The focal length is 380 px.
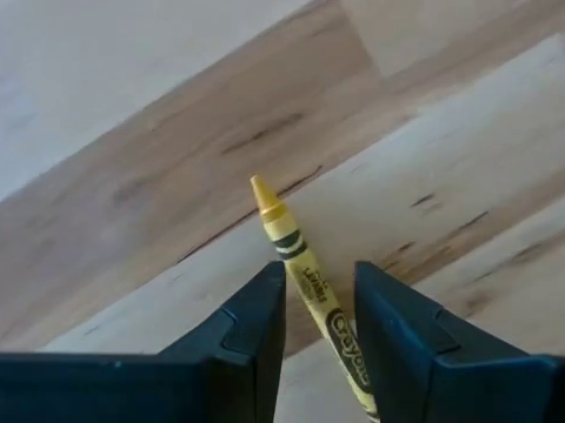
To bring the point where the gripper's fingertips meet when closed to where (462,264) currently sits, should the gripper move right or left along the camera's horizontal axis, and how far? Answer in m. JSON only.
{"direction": "right", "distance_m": 0.043}

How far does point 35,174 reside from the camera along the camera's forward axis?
113mm

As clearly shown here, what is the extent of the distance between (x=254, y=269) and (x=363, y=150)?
1.89 inches

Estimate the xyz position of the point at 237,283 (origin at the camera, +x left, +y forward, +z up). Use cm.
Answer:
(1.4, 11.7, -2.2)

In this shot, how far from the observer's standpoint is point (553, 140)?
111mm

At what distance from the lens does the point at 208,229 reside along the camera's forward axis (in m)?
0.115

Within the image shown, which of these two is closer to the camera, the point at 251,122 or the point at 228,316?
the point at 228,316

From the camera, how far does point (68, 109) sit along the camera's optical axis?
110mm

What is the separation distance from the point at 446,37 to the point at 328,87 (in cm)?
3.6

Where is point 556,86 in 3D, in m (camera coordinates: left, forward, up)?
(-0.080, 0.109, 0.037)

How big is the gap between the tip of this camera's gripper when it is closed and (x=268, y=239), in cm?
2.0

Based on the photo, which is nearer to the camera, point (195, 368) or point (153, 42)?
point (195, 368)

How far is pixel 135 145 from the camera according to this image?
0.112 metres

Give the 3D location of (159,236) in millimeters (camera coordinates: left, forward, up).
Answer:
(37, 115, -8)

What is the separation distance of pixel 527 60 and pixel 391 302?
85 mm

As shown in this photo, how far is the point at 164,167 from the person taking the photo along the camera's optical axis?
113 millimetres

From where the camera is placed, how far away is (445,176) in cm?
11.3

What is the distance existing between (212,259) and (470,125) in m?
0.086

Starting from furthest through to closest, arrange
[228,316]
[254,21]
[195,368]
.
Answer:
[254,21] > [228,316] > [195,368]

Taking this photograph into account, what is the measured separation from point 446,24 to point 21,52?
12.1cm

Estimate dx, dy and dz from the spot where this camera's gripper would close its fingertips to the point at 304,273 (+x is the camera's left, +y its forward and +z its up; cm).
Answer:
(0.6, 0.1, 0.2)

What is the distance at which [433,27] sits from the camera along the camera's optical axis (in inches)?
4.22

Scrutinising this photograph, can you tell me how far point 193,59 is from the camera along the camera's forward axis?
109 mm

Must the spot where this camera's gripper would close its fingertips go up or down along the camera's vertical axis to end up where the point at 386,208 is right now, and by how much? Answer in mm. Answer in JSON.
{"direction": "up", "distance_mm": 21}

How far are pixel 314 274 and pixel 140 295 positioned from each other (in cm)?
5.4

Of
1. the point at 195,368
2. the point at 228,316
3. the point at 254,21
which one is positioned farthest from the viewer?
the point at 254,21
